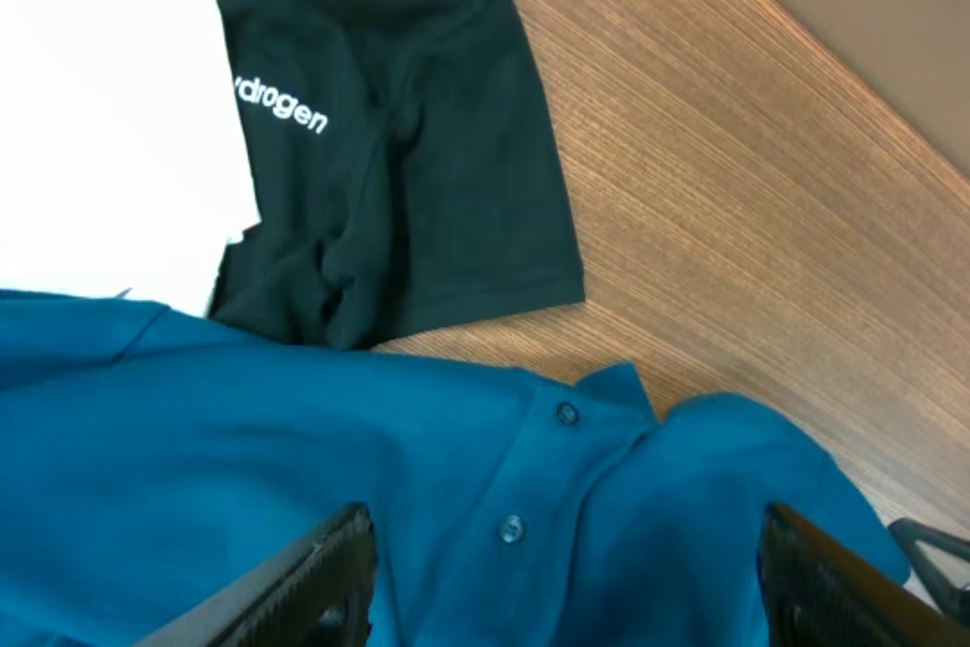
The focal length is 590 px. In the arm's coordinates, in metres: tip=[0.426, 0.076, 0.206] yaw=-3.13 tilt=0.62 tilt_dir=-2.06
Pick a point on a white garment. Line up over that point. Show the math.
White garment: at (126, 198)
Where the gripper would land: (442, 426)
Offset right in the picture ≈ -0.134 m
Offset up in the picture ≈ 0.098 m
Picture right, in the arm's axes = (cos(yaw), sin(yaw)) = (cos(-3.13), sin(-3.13)) = (-1.000, -0.012)
Picture up, in the arm's axes = (-sin(yaw), cos(yaw)) = (0.012, -1.000)
Move = offset right · picture right + offset up · picture up = -0.134 · (-1.000, -0.012) + 0.098 · (0.012, -1.000) = (0.135, -0.096) m
Goal = tip + move = (0.426, 0.076) + (0.135, -0.096) = (0.561, -0.020) m
Length of the move = √(0.135² + (-0.096)²) = 0.166 m
Lined up to begin with (within 0.02 m)? 0.166 ≥ 0.02, so no
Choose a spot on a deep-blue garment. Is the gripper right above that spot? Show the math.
Deep-blue garment: at (194, 437)
Where the gripper would land: (442, 426)
Offset right in the picture ≈ -0.098 m
Offset up in the picture ≈ -0.002 m
Picture right, in the arm's axes = (cos(yaw), sin(yaw)) = (cos(-3.13), sin(-3.13)) = (-1.000, -0.012)
Picture up, in the arm's axes = (-sin(yaw), cos(yaw)) = (0.012, -1.000)
Move = offset right · picture right + offset up · picture up = -0.098 · (-1.000, -0.012) + (-0.002) · (0.012, -1.000) = (0.098, 0.003) m
Goal = tip + move = (0.426, 0.076) + (0.098, 0.003) = (0.524, 0.079) m
Length of the move = √(0.098² + 0.003²) = 0.098 m
Lined up (within 0.02 m)? 0.098 ≥ 0.02, so no
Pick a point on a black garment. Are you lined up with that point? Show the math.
Black garment: at (414, 236)
Where the gripper would land: (442, 426)
Offset right in the picture ≈ -0.013 m
Offset up in the picture ≈ 0.093 m
Picture right, in the arm's axes = (cos(yaw), sin(yaw)) = (cos(-3.13), sin(-3.13)) = (-1.000, -0.012)
Picture up, in the arm's axes = (-sin(yaw), cos(yaw)) = (0.012, -1.000)
Move = offset right · picture right + offset up · picture up = -0.013 · (-1.000, -0.012) + 0.093 · (0.012, -1.000) = (0.014, -0.093) m
Goal = tip + move = (0.426, 0.076) + (0.014, -0.093) = (0.440, -0.017) m
Length of the move = √(0.014² + (-0.093)²) = 0.094 m
Lined up (within 0.02 m)? 0.094 ≥ 0.02, so no
